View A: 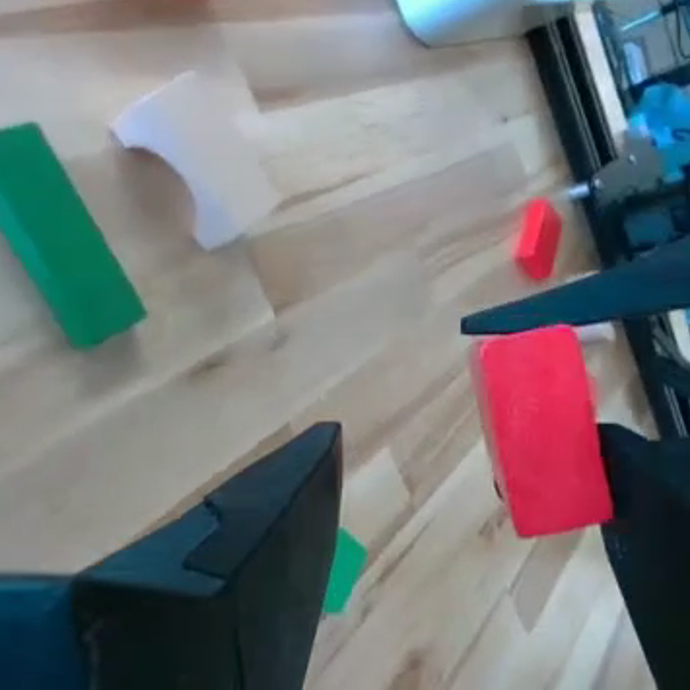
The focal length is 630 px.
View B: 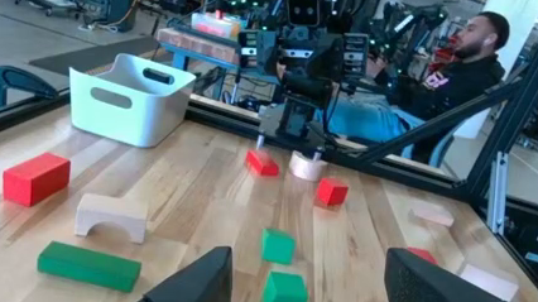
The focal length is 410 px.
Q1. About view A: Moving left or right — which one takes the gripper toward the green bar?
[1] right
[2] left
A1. 2

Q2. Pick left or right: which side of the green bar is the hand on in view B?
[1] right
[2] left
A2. 1

